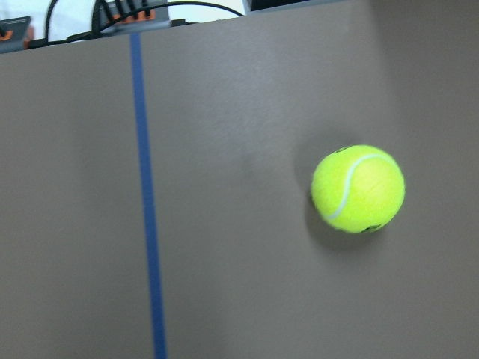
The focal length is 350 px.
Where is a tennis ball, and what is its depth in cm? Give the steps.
Position in the image: (358, 190)
Edges: (311, 188), (404, 188)
Size in pixels = 404 - 311 = 93 px
True size ≈ 6.7 cm
Distance = focal length × true size / size in pixels = 350 × 6.7 / 93 = 25.2 cm
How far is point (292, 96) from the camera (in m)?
0.324
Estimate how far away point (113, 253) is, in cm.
29.4
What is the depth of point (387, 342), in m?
0.283
